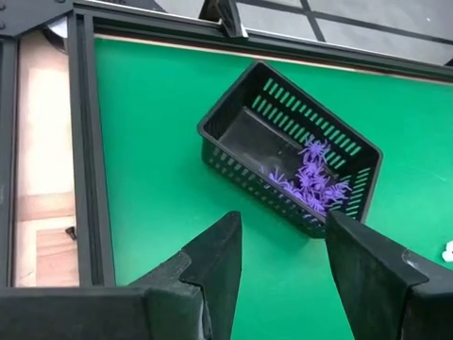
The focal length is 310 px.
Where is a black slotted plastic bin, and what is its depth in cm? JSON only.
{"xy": [262, 121], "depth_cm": 31.6}
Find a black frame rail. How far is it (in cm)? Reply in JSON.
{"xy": [12, 17], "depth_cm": 22.4}
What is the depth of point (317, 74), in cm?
40.3
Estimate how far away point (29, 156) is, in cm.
20.5
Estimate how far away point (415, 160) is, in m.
0.41
